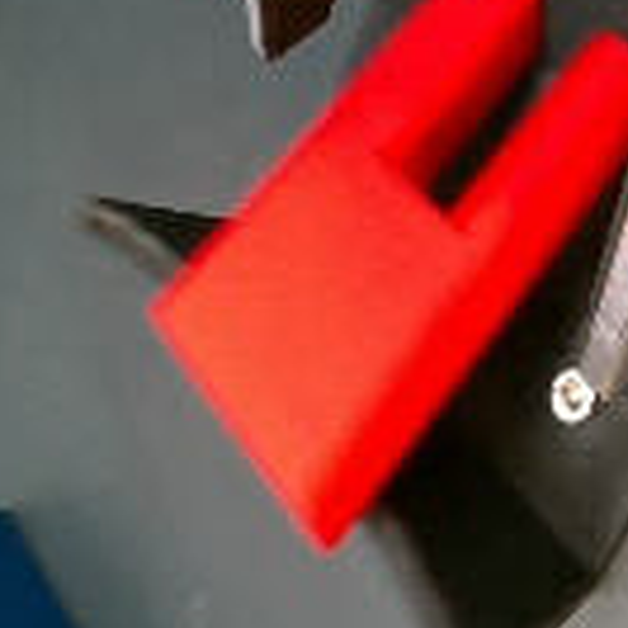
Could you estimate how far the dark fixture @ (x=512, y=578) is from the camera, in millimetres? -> The camera is 150 millimetres from the dark fixture @ (x=512, y=578).
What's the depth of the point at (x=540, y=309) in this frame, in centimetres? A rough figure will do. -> I'd say 18 centimetres.
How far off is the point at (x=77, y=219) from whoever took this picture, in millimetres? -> It's 306 millimetres away.
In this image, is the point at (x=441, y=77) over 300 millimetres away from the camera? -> No.
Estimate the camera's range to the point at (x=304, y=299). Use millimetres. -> Approximately 148 millimetres.
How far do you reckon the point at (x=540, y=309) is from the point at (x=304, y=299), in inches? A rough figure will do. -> That's roughly 3 inches.
